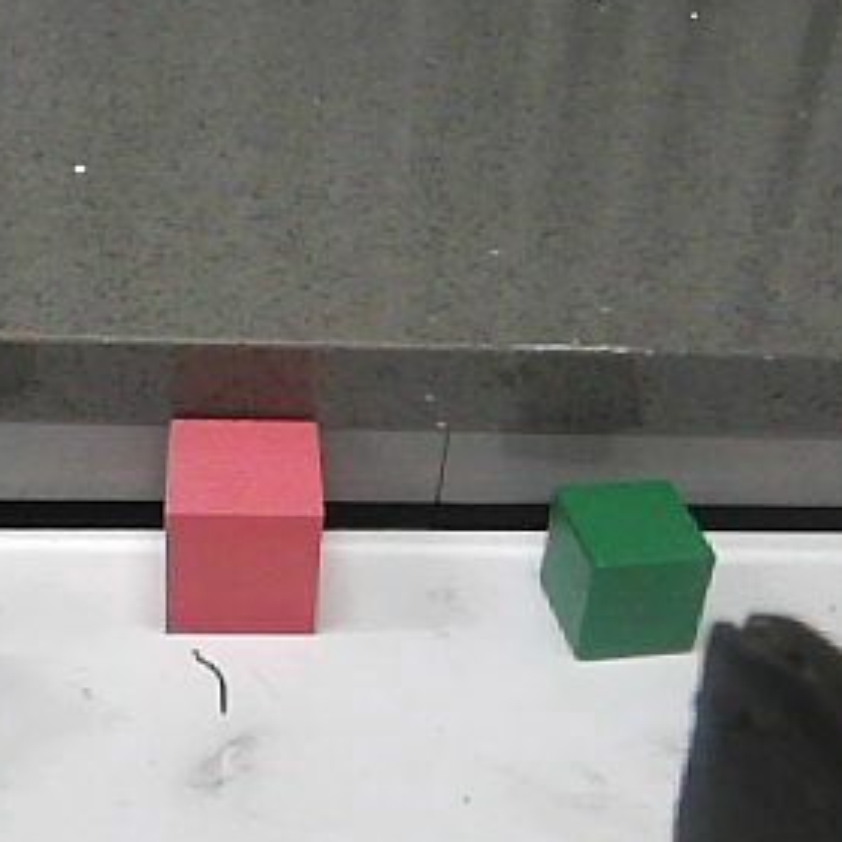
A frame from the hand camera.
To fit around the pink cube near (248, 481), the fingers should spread 57 millimetres.
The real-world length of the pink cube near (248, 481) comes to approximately 83 millimetres.
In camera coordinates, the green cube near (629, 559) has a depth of 553 millimetres.
